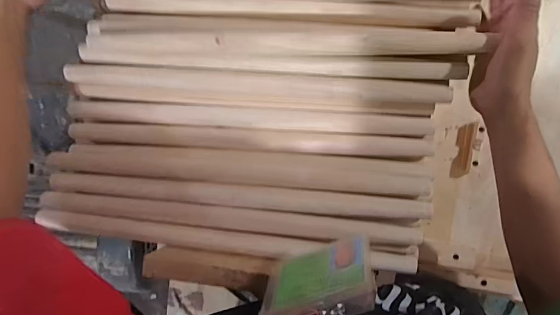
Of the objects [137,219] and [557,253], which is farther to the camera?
[137,219]

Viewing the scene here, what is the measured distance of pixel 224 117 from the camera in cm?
43.3

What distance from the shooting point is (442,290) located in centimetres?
48.4

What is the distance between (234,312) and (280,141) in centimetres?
18.3

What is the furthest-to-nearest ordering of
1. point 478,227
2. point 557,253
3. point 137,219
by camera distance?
point 478,227
point 137,219
point 557,253

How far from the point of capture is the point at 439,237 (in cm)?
57.7

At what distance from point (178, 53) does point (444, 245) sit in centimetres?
46.3

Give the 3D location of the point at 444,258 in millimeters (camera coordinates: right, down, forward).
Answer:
(254, 156, 551)

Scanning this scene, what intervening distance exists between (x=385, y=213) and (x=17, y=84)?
1.363 feet

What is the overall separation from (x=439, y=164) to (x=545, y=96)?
208 mm

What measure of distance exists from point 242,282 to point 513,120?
0.32m

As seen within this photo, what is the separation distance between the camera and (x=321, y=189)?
1.365ft

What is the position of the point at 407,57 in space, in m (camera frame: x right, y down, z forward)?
(0.135, -0.106, 0.386)

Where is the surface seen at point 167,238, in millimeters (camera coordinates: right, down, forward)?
(-122, 91, 446)

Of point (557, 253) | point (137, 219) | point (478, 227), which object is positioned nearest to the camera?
point (557, 253)

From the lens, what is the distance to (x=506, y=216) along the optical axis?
0.40 m

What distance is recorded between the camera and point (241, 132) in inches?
17.18

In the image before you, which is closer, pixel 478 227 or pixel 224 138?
pixel 224 138

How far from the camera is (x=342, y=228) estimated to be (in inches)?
16.06

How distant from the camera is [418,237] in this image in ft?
1.28

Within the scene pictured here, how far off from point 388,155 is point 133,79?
0.29m

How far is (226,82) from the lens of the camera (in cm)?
41.8

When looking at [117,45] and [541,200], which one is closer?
[541,200]
